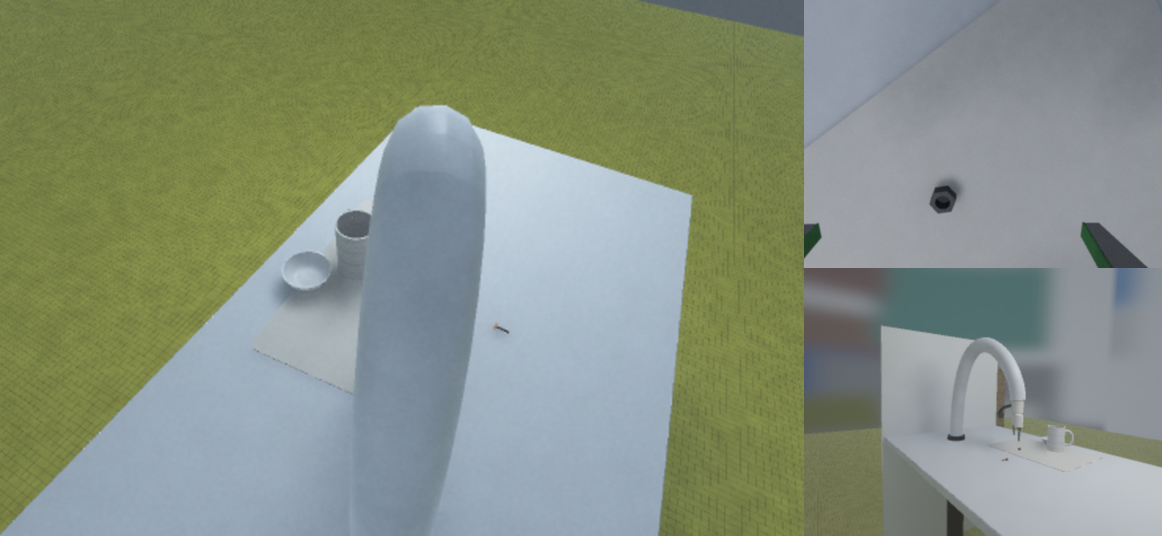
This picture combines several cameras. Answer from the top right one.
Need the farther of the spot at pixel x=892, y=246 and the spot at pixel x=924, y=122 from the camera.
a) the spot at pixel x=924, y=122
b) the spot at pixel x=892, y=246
b
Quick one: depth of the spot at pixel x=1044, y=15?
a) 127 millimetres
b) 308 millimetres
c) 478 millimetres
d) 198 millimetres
a
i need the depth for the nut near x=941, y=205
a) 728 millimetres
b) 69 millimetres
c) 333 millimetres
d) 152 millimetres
d
